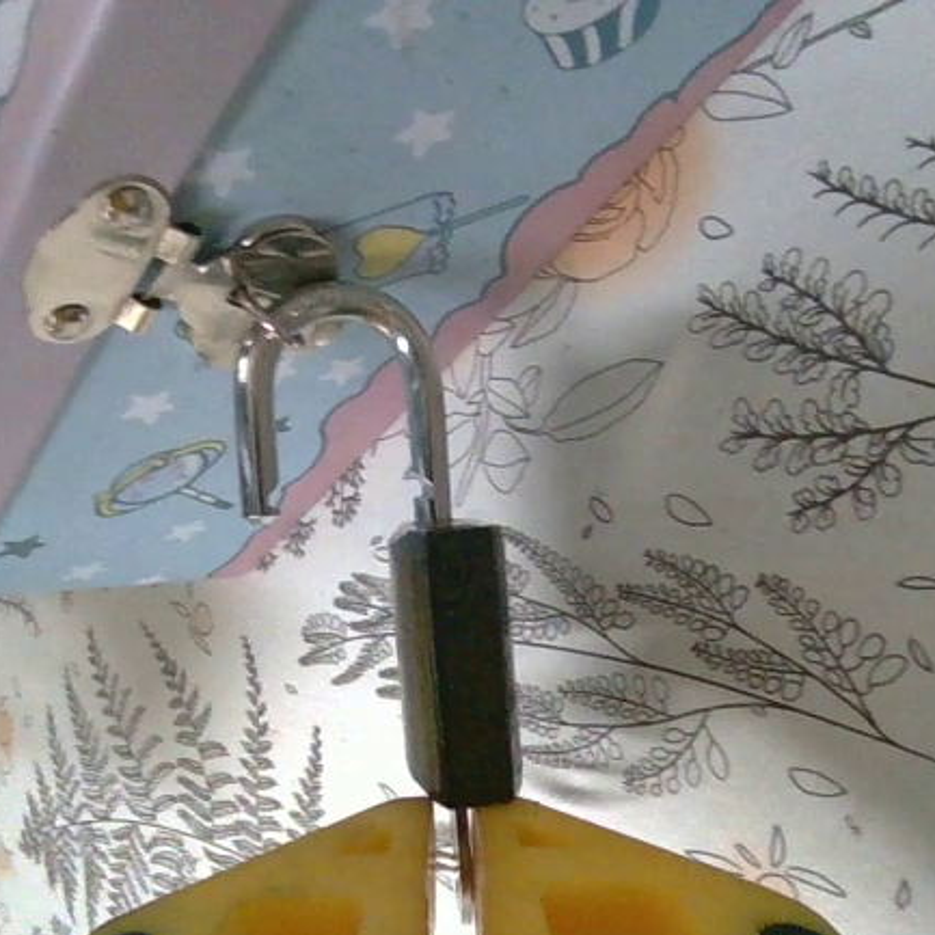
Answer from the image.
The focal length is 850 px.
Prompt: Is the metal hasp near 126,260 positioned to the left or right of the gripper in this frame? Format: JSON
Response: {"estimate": "left"}

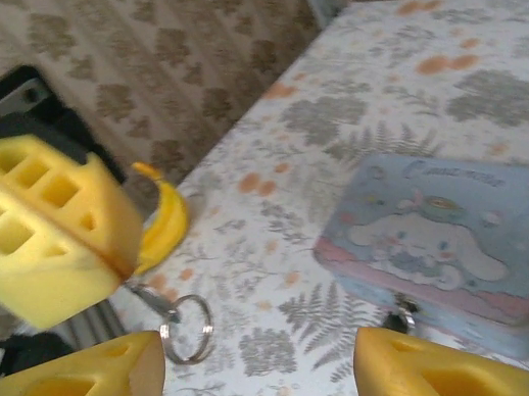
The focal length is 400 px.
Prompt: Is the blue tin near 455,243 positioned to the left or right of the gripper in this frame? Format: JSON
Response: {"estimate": "right"}

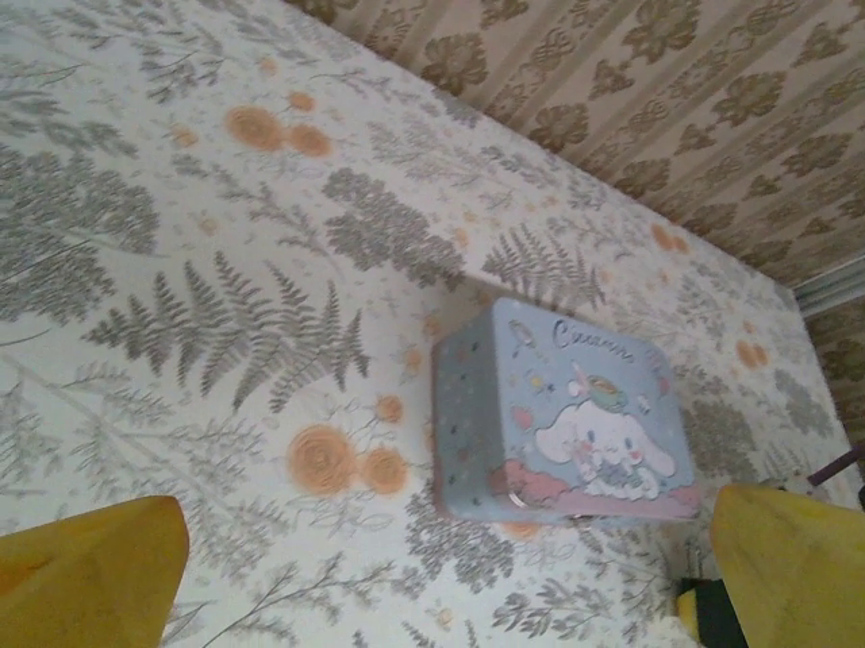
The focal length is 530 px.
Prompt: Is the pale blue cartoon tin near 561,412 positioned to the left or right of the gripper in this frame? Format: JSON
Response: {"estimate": "right"}

